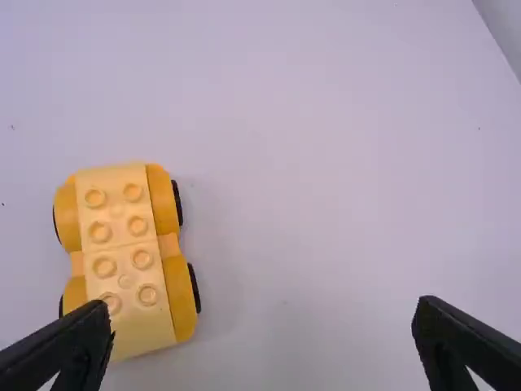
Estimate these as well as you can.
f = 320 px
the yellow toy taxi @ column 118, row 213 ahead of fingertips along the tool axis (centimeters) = 5.8
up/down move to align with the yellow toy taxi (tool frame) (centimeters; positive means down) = -0.3
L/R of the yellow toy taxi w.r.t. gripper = left
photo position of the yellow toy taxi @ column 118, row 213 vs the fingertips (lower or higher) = higher
